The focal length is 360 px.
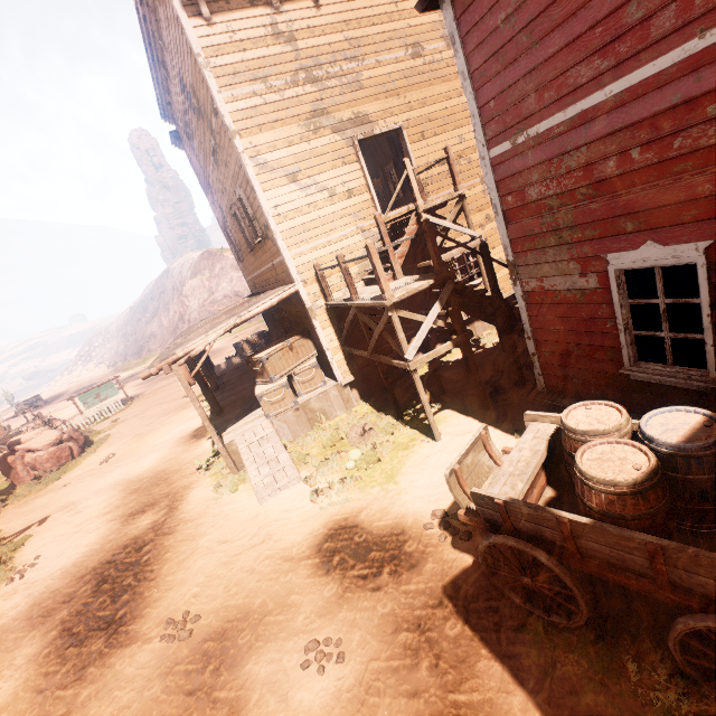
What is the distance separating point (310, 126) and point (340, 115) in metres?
0.98

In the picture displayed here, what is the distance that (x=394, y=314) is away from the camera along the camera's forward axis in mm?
7121

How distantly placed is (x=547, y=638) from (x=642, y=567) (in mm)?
1579

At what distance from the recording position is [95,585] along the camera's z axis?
7.88 metres

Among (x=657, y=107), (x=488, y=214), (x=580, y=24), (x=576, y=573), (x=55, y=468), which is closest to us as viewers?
(x=657, y=107)

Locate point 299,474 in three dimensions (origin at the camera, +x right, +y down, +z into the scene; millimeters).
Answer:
(-1438, 2863, 8766)

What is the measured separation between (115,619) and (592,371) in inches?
369

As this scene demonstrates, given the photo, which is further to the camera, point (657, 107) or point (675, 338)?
point (675, 338)

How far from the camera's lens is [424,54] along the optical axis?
10.7 meters

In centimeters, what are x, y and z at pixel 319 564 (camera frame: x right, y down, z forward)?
(-65, 349, 606)

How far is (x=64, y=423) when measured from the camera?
80.3 feet

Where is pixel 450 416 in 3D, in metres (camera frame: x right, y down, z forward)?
(2.26, 1.44, 8.75)

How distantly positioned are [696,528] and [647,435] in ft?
3.20

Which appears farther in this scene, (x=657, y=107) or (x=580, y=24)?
(x=580, y=24)

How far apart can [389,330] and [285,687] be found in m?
8.55

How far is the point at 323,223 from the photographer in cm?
1019

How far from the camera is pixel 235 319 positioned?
975 centimetres

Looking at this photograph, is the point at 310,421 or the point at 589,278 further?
the point at 310,421

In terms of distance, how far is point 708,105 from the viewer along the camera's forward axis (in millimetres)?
3102

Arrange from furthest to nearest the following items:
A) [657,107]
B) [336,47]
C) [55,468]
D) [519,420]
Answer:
[55,468] → [336,47] → [519,420] → [657,107]

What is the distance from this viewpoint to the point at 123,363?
63000mm

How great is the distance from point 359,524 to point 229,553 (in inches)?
111

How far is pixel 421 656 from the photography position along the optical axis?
420 centimetres
